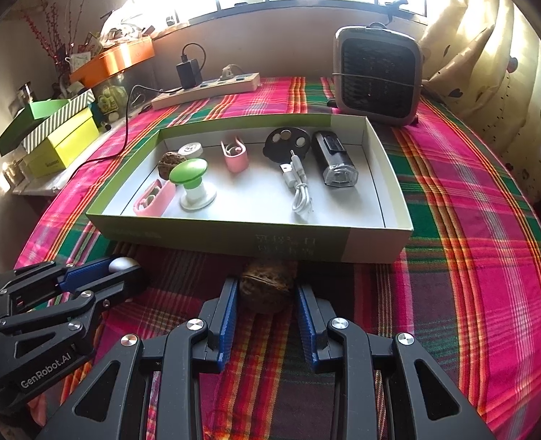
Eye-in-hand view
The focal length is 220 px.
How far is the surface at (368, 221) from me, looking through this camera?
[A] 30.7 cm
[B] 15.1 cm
B
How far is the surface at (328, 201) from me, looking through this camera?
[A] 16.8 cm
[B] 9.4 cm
A
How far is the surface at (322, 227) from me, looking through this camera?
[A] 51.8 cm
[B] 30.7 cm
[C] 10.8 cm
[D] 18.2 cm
C
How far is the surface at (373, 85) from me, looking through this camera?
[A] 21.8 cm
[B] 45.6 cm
A
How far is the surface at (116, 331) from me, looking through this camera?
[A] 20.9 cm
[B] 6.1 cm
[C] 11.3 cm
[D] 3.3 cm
C
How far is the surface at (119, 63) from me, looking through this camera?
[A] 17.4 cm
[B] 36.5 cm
B
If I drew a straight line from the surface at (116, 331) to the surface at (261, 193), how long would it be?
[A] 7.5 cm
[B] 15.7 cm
B
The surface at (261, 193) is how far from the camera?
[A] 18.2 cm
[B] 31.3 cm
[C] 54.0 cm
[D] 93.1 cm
A
